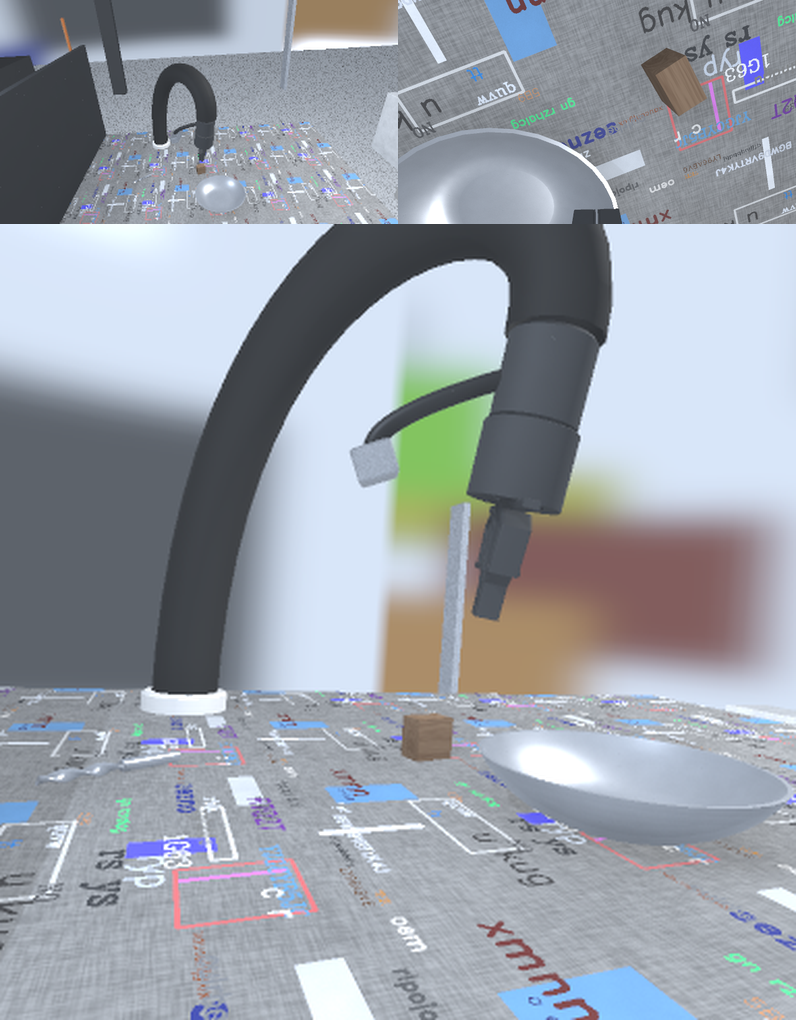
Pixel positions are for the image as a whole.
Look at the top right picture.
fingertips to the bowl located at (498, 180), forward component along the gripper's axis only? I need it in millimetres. Still 102 millimetres.
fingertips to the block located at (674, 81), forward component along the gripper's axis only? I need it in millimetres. Still 100 millimetres.
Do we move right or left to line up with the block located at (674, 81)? Right, judging by the image.
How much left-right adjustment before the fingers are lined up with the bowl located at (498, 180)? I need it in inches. Estimate: 3.2 inches to the left.
